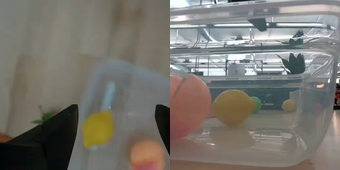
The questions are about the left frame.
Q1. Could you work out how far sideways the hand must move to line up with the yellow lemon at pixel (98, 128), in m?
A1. 0.017 metres left

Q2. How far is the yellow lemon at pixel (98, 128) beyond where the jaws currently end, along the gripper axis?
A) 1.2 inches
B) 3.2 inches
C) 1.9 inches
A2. B

